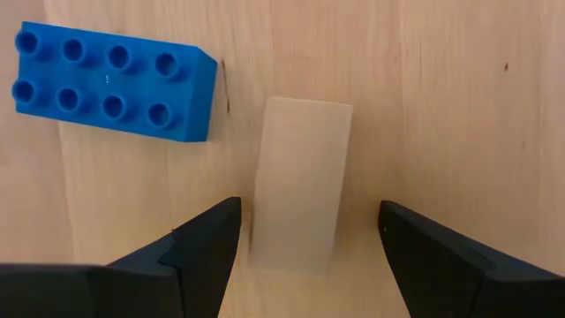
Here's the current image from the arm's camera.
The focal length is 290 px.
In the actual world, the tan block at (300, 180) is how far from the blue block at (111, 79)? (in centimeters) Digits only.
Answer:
7
